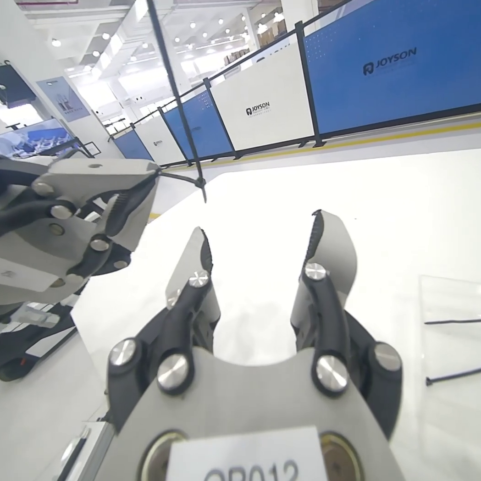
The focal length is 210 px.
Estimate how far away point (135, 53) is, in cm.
402.1
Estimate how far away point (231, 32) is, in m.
4.201
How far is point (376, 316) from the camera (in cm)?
20.5
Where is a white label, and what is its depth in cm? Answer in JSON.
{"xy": [287, 456], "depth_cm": 4.4}
